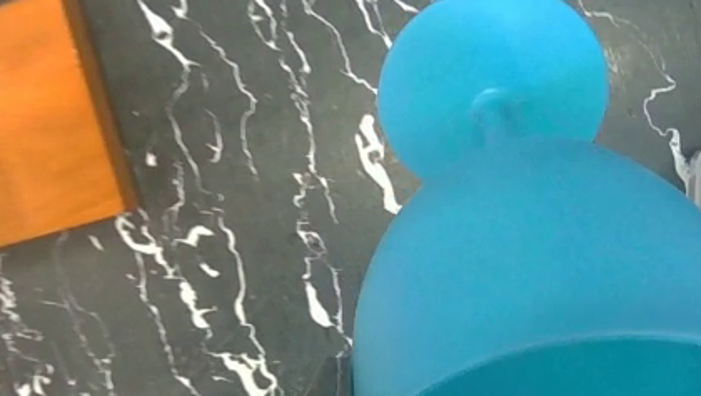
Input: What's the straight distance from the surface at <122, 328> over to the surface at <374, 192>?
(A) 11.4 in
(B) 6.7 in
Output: B
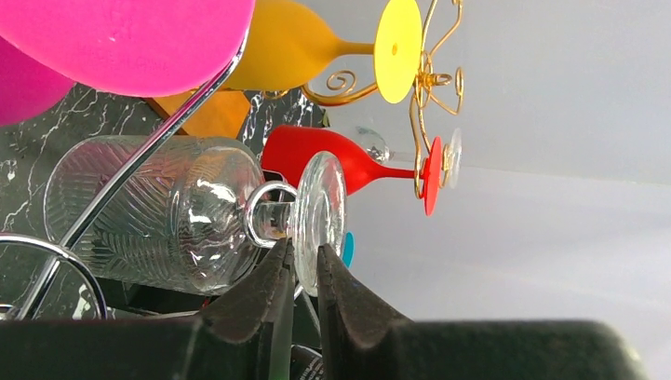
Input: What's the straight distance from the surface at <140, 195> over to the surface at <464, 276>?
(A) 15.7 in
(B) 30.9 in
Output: B
